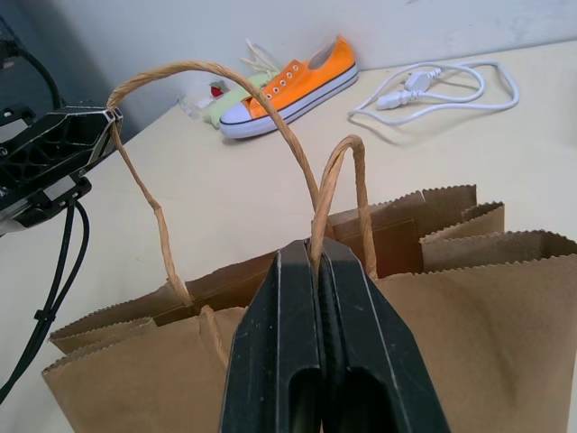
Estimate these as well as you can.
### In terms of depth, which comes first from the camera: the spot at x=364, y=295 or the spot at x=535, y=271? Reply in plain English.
Of the spot at x=364, y=295 and the spot at x=535, y=271, nearest the camera position is the spot at x=364, y=295.

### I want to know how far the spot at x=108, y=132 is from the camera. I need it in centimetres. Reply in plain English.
Looking through the camera, the spot at x=108, y=132 is about 17.3 cm away.

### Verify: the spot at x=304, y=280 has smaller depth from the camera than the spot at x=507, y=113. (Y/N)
Y

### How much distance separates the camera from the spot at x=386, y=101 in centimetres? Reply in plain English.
The camera is separated from the spot at x=386, y=101 by 51.4 cm.

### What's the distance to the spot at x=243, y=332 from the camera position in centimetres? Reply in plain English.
In this image, the depth of the spot at x=243, y=332 is roughly 6.5 cm.

